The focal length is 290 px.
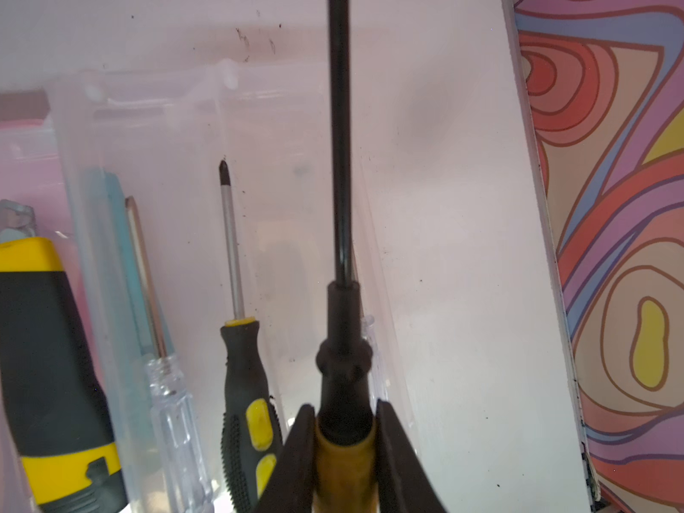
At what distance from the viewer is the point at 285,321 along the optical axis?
0.261 metres

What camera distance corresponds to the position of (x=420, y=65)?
0.307 metres

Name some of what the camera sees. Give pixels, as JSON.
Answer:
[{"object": "open translucent lid", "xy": [299, 133]}, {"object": "yellow-handled screwdriver", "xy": [341, 311]}]

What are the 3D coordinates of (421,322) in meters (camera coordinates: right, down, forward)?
(0.081, 0.064, 0.293)

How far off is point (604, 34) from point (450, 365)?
366 millimetres

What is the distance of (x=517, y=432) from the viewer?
0.312m

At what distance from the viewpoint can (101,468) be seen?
0.481 ft

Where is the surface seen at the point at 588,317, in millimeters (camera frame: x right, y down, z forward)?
(313, 72, 362)

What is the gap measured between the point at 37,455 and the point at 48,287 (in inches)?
3.01

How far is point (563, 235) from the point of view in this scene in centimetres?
37.9

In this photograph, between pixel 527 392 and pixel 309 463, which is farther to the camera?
pixel 527 392

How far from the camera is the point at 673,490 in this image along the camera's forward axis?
30.3 cm

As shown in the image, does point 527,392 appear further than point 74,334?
Yes

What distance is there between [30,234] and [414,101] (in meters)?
0.319

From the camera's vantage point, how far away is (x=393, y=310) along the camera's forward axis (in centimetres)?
28.6

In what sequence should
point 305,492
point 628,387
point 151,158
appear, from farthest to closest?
point 628,387 → point 151,158 → point 305,492

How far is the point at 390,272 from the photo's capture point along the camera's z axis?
0.288 metres

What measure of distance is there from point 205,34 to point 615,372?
21.88 inches
